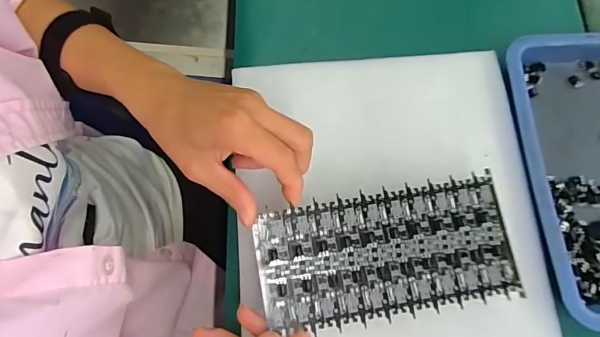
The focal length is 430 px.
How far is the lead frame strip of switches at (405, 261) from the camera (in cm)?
27.4
